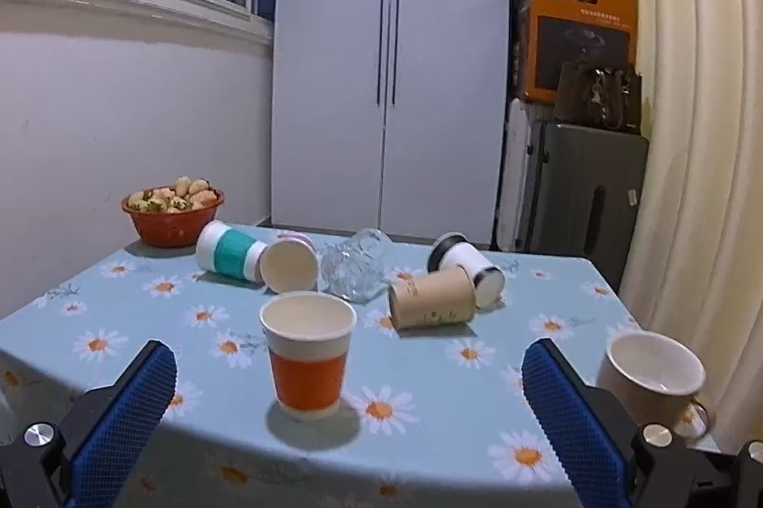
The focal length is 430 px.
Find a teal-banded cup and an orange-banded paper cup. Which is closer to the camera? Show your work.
Teal-banded cup: pixel (224, 250), depth ≈ 56.8 cm
Orange-banded paper cup: pixel (298, 380), depth ≈ 31.7 cm
Compare the depths: 31.7 < 56.8
Answer: orange-banded paper cup
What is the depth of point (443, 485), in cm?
27.3
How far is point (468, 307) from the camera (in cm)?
46.5
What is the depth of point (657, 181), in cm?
108.7
